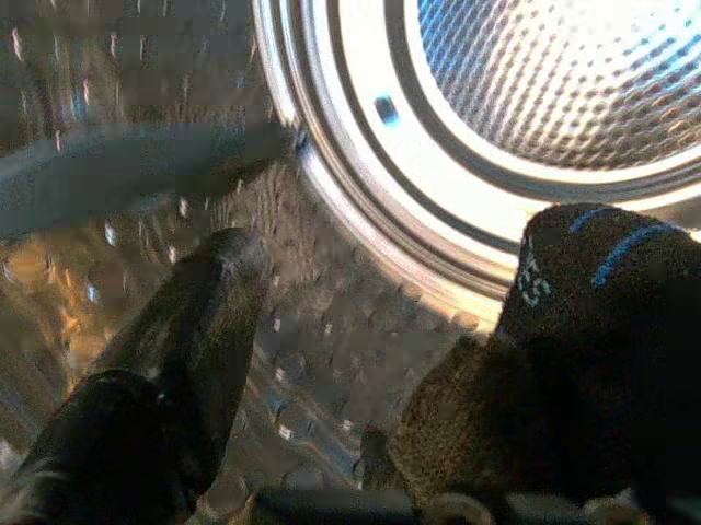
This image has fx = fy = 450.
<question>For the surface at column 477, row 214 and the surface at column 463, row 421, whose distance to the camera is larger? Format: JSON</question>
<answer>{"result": "surface at column 477, row 214"}</answer>
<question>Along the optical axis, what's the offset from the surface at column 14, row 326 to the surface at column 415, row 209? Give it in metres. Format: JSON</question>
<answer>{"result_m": 0.238}</answer>
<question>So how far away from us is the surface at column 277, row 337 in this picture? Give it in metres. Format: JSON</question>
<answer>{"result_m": 0.373}</answer>
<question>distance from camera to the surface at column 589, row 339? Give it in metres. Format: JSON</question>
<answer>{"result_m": 0.072}</answer>
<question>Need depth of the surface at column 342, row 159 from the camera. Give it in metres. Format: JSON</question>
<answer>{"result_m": 0.464}</answer>
